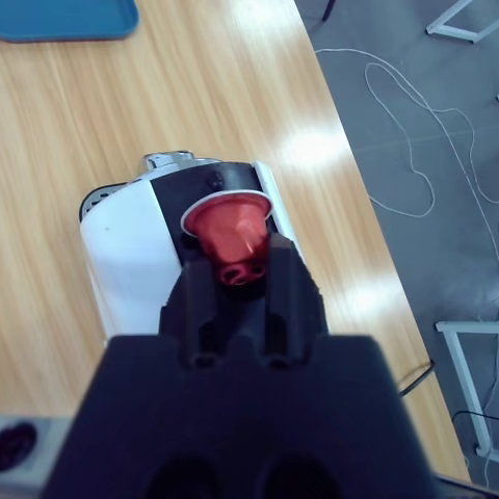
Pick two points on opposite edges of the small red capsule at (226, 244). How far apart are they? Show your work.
True size ≈ 3.2 cm
Opposite edges: (226, 191), (226, 284)
Size in the image = 284 - 191 = 93 px
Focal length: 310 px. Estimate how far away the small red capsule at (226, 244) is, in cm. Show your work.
Distance = focal length × true size / size in the image = 310 × 3.2 / 93 = 10.7 cm
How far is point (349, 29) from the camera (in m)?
1.80
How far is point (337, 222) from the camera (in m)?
0.45
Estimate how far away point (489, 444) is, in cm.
155.4
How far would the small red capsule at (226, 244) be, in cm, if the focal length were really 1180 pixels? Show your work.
Distance = focal length × true size / size in the image = 1180 × 3.2 / 93 = 40.6 cm
